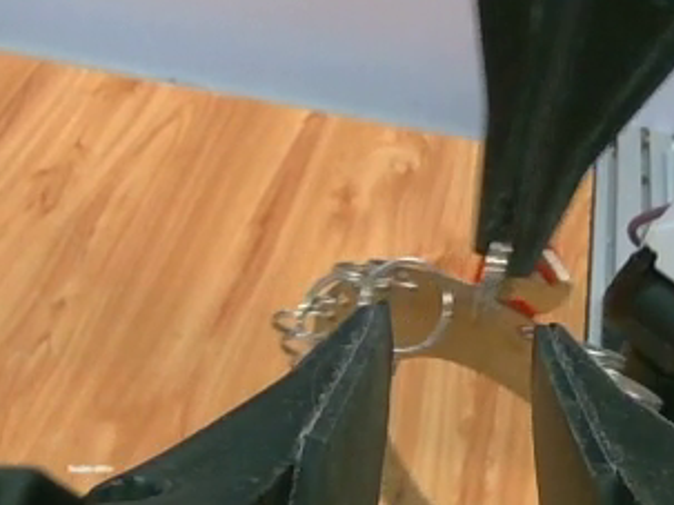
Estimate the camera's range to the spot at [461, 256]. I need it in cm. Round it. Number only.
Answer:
68
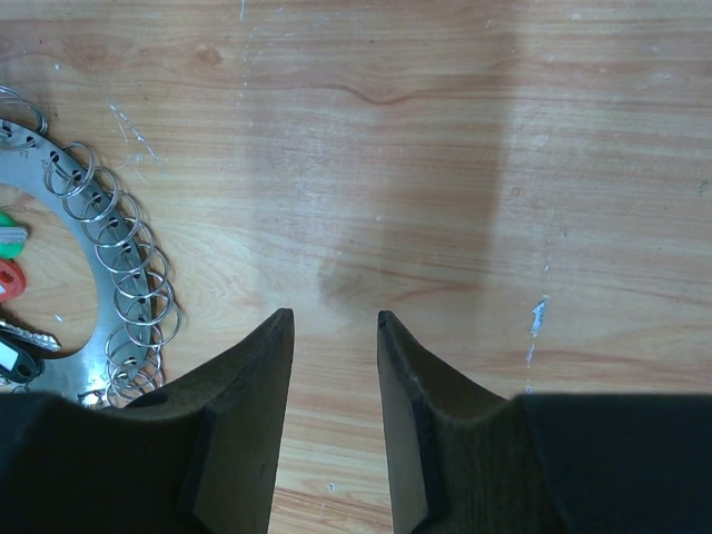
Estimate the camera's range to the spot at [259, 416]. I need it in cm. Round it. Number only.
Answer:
10
